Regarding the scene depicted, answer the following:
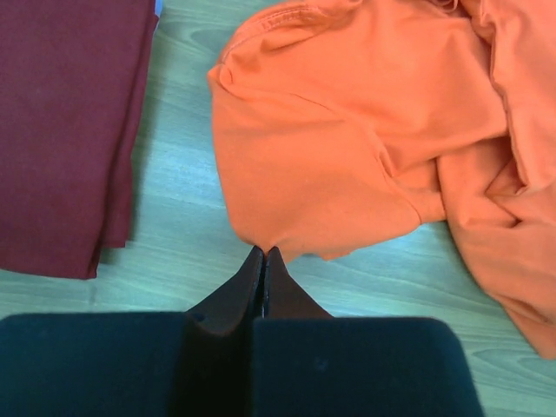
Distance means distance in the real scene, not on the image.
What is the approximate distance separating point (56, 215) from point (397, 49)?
0.285 meters

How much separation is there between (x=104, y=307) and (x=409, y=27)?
0.336m

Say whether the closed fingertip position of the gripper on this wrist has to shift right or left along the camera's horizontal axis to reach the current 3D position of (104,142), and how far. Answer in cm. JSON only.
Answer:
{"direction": "left", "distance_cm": 11.0}

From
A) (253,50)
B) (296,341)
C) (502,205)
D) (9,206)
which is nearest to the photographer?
(296,341)

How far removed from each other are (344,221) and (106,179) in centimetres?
16.6

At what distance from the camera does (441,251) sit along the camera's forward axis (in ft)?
0.972

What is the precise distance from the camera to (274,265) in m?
0.118

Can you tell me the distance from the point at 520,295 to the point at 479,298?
0.033m

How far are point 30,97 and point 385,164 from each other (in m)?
0.253

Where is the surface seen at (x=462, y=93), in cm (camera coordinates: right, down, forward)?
(14.8, -9.7, 27.4)

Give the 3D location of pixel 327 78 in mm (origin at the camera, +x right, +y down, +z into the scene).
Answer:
(39, -109, 276)

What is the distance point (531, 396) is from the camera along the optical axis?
307 millimetres

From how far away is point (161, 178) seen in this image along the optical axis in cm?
26.6

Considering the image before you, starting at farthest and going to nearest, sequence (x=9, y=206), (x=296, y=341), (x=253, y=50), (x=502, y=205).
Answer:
1. (x=502, y=205)
2. (x=253, y=50)
3. (x=9, y=206)
4. (x=296, y=341)

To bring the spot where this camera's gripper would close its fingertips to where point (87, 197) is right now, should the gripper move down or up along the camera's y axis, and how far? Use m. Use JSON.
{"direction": "up", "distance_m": 0.029}

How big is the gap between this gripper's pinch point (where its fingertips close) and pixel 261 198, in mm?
90

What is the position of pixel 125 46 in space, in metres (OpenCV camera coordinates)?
(-0.103, -0.110, 0.223)

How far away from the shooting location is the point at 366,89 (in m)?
0.279

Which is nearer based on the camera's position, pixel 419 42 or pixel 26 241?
pixel 26 241

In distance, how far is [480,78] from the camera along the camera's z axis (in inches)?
10.67

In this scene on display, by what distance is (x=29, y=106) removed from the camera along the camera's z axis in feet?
0.684

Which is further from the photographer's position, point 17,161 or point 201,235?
point 201,235

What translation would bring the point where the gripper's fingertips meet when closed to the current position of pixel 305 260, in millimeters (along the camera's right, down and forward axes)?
(27, 20, 131)

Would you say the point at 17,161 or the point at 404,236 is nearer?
the point at 17,161

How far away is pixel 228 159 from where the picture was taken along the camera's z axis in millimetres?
237

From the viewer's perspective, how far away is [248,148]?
0.242 m

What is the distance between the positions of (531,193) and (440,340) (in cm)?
30.0
